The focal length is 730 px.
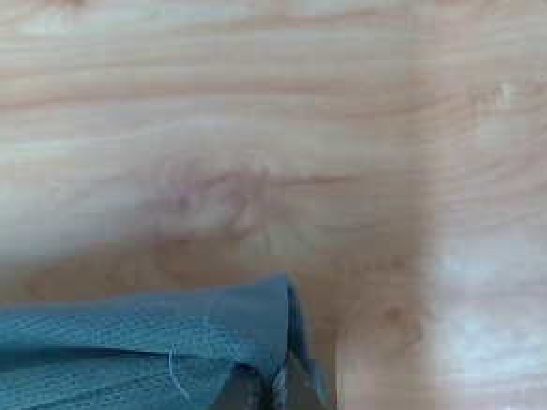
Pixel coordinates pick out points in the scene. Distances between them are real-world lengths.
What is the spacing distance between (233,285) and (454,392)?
6.5 centimetres

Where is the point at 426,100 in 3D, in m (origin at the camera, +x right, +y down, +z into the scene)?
(0.038, -0.026, 0.185)

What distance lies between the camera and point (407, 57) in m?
0.185

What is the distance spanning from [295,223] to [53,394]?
0.076 meters

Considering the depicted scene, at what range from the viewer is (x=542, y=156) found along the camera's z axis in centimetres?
18.1

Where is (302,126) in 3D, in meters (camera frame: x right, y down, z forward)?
(0.008, -0.020, 0.190)

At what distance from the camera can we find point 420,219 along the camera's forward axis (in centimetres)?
18.6

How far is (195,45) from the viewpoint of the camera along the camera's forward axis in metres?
0.194

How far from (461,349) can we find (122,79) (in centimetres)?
11.4

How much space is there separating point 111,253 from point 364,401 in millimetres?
80

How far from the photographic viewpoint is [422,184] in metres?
0.186

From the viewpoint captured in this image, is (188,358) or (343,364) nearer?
(188,358)

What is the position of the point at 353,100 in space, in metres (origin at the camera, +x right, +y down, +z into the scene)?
(0.020, -0.026, 0.188)

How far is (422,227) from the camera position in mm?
186

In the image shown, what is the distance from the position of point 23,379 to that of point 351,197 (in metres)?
0.096

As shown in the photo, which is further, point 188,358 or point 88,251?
point 88,251

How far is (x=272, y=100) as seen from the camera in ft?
0.627

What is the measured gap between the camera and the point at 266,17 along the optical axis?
0.624ft

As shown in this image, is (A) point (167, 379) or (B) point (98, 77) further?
(B) point (98, 77)

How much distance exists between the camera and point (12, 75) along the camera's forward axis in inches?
7.97

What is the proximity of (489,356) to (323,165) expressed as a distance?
6.6 cm
